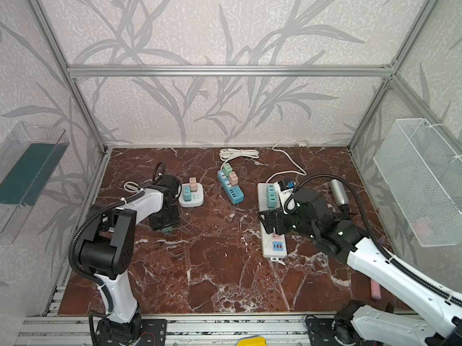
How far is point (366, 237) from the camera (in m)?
0.542
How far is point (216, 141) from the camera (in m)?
1.275
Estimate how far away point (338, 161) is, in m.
1.197
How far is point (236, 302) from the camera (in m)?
0.816
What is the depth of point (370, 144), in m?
1.166
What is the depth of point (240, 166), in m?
1.176
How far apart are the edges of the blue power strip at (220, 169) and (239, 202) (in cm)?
16.7
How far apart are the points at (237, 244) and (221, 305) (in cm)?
21.0
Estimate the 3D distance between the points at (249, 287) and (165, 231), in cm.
34.9
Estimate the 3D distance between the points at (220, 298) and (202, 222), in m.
0.273
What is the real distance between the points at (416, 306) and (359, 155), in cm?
92.2
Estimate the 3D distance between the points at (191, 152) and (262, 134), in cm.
35.0
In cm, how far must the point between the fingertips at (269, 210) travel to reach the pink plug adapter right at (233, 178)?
26.9
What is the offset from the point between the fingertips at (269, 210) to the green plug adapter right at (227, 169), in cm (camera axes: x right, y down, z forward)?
-11.6, -12.9, 26.5
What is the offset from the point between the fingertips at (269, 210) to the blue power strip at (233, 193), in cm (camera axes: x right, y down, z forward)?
-9.3, -3.2, 24.3
